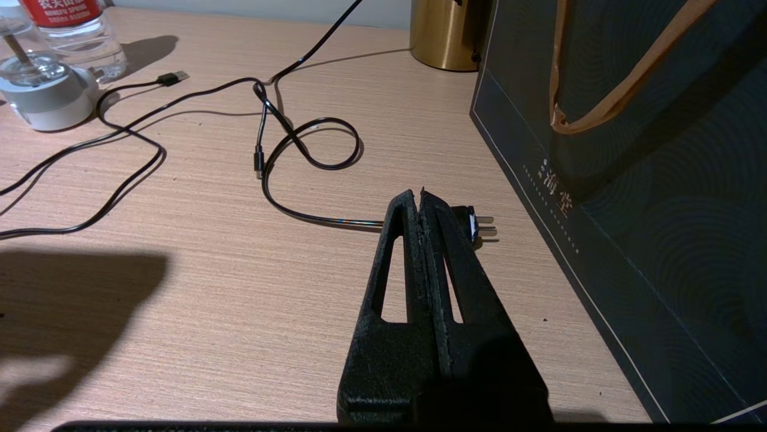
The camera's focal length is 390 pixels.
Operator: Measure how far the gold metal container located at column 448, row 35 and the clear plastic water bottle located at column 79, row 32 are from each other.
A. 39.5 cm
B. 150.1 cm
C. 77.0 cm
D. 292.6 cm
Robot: A.
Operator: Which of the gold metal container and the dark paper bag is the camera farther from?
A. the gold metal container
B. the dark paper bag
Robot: A.
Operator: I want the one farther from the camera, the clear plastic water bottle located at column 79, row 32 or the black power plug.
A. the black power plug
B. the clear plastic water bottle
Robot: B.
